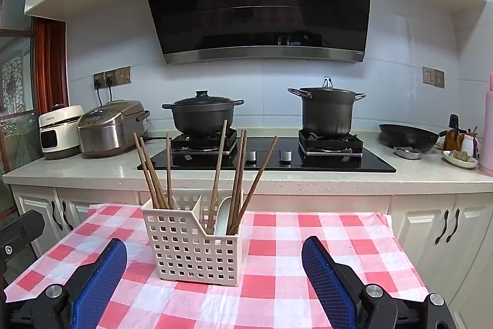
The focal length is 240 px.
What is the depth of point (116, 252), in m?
0.107
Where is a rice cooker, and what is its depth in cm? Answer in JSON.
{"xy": [58, 125], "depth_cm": 95.1}
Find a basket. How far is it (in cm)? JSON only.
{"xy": [188, 253], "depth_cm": 37.3}
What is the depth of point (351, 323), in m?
0.064
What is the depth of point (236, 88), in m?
1.101
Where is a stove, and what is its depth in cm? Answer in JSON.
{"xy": [308, 152], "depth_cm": 76.3}
